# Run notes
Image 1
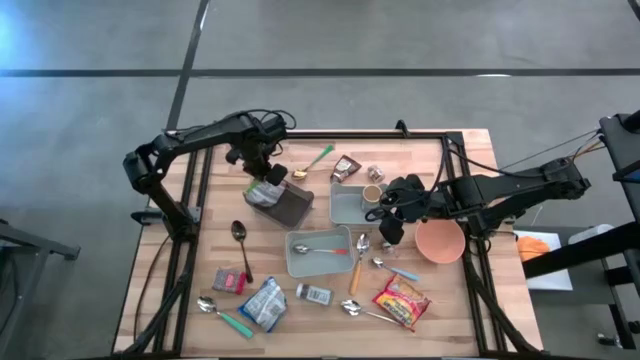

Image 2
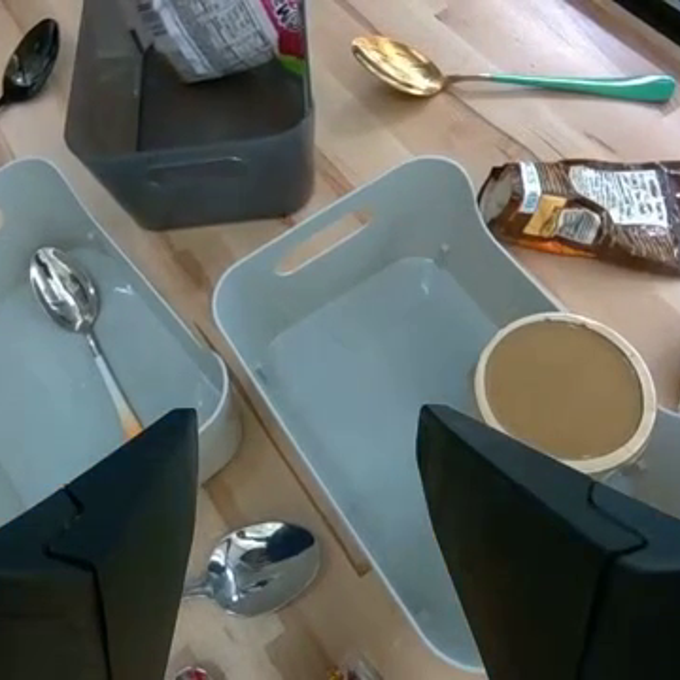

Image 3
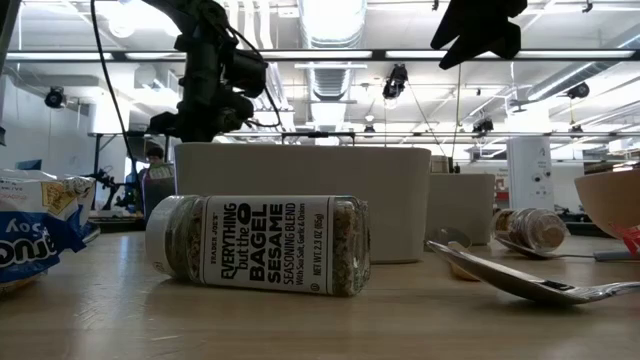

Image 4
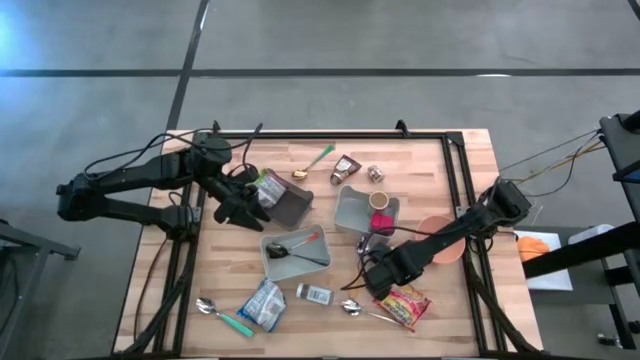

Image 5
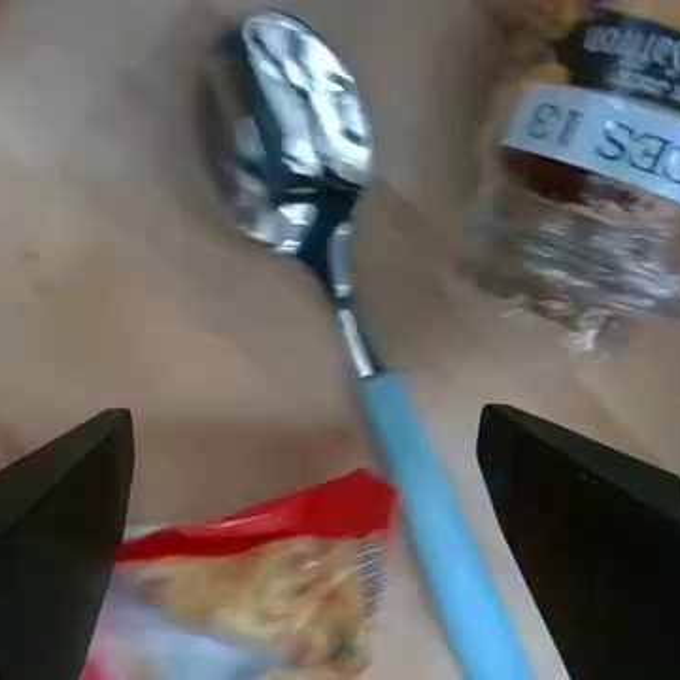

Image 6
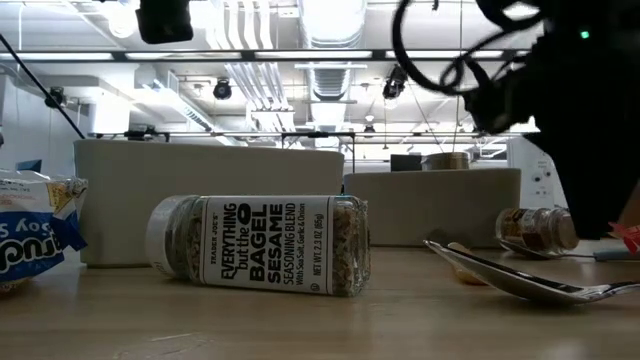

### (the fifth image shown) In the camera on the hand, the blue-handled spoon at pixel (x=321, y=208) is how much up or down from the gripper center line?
3.9 cm up

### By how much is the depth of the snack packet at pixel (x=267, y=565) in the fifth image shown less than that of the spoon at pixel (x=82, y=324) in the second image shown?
25.6 cm

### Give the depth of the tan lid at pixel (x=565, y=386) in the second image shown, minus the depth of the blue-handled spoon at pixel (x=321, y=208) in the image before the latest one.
9.8 cm

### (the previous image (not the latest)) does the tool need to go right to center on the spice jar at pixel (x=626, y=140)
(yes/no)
yes

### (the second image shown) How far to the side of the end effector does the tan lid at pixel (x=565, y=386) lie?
9.3 cm right

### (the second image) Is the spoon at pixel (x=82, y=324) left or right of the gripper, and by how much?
12.1 cm left

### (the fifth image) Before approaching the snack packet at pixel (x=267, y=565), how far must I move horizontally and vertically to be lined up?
1.0 cm left, 2.4 cm down

